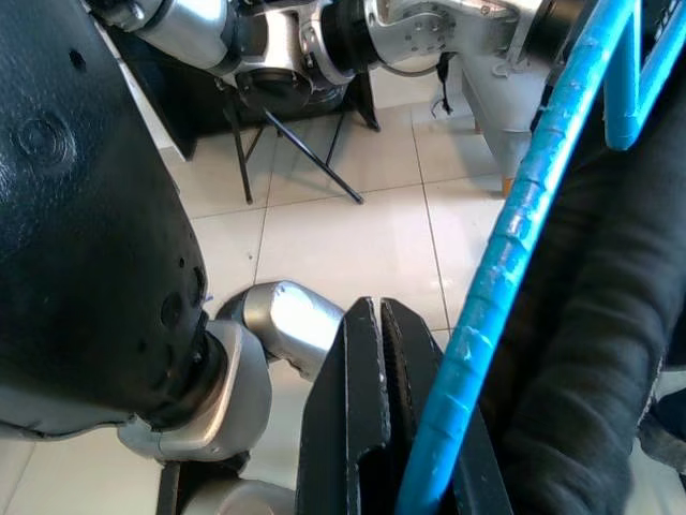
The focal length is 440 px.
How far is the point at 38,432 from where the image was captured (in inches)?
8.93

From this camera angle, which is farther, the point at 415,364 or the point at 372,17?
the point at 372,17

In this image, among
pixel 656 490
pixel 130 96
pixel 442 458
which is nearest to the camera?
pixel 442 458

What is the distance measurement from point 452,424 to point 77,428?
0.864 feet

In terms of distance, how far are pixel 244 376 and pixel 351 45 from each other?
11.68 inches

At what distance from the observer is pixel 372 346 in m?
0.080

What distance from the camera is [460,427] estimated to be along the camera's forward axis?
0.187 feet

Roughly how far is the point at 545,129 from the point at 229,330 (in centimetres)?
37.9

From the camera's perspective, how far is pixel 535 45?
10.79 inches

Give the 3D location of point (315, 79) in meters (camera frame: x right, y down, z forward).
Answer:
(-0.021, -0.146, 0.364)

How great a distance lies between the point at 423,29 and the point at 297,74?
0.108 m

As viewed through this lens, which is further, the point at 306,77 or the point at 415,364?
the point at 306,77

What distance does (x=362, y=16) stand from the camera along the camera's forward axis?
315 millimetres

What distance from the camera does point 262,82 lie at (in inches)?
14.00

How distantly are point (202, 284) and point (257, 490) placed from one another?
188 mm

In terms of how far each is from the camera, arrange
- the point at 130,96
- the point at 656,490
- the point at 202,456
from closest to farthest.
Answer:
the point at 130,96
the point at 202,456
the point at 656,490

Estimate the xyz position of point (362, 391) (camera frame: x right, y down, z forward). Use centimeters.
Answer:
(0.4, 2.3, 7.1)

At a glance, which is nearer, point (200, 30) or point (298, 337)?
point (200, 30)

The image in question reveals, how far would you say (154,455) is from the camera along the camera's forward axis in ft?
1.181

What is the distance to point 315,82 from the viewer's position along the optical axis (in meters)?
0.367

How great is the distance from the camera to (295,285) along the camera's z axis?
0.505 metres

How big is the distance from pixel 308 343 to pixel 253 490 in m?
0.163

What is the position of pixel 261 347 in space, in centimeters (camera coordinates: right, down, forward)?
(-8.1, 9.8, 44.0)
